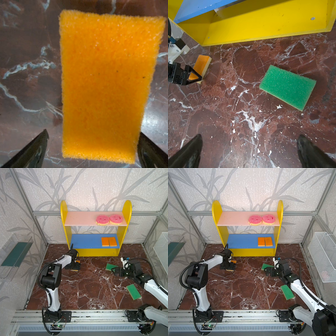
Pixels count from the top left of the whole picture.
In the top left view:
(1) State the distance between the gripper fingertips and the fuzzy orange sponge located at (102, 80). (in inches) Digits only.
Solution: 2
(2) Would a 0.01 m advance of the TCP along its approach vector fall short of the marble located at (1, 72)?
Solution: yep
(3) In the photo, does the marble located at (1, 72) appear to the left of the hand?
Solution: yep
